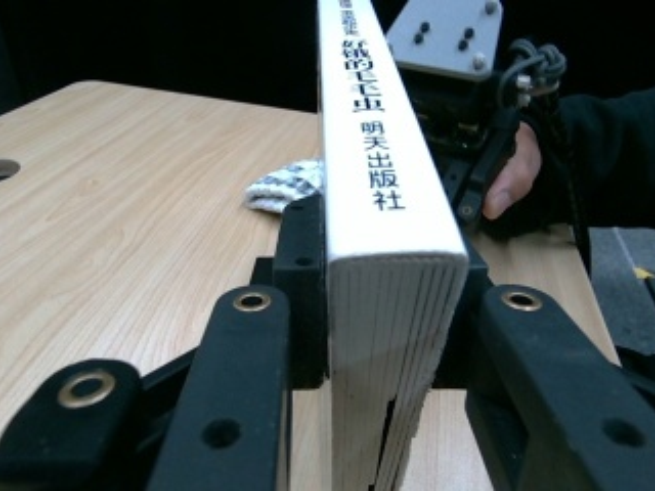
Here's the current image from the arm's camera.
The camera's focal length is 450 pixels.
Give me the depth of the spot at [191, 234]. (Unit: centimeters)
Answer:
34.6
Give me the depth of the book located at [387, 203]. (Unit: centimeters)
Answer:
7.3
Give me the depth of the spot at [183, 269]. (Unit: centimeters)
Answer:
31.3
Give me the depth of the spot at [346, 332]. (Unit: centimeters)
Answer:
7.4
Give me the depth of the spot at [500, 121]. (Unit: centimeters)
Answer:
23.6
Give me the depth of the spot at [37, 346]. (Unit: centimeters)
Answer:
25.0
